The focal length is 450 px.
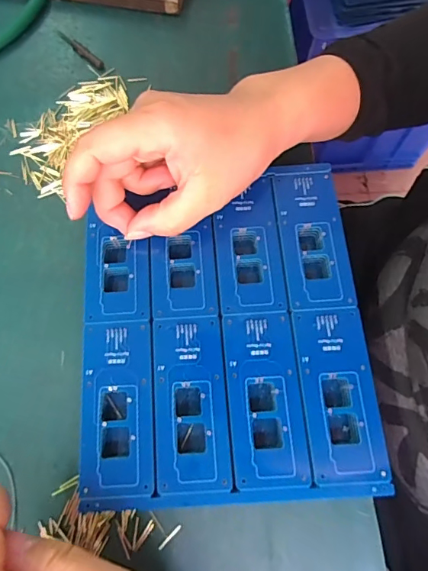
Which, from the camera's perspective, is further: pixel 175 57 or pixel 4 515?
pixel 175 57

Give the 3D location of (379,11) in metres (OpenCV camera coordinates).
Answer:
(0.275, -0.455, 0.703)

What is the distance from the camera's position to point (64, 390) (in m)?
0.272

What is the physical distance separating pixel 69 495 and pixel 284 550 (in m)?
0.118

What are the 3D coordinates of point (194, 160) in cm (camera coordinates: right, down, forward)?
(-1.0, -6.6, 22.7)

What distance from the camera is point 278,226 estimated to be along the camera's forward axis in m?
0.281

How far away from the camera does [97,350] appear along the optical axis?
0.848ft

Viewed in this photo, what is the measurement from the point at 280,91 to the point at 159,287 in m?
0.137

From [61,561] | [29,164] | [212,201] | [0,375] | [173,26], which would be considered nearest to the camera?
[61,561]

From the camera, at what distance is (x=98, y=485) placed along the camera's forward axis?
244 millimetres

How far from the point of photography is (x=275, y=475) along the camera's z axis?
0.810 ft

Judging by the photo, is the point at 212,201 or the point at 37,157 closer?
the point at 212,201

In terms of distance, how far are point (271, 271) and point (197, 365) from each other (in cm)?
7.0

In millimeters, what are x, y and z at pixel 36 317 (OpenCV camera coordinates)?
(-112, 19, 282)

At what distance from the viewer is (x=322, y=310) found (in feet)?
0.877

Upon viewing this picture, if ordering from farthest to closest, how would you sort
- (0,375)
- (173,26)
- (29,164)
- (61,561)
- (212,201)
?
(173,26) → (29,164) → (0,375) → (212,201) → (61,561)

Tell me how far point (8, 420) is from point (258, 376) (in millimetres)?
147

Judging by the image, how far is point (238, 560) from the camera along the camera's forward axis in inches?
10.08

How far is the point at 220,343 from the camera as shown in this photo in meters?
0.262

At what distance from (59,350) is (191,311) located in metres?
0.085

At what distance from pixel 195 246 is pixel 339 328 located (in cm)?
9.6

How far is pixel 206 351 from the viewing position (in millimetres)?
260

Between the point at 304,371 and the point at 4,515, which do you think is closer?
the point at 4,515
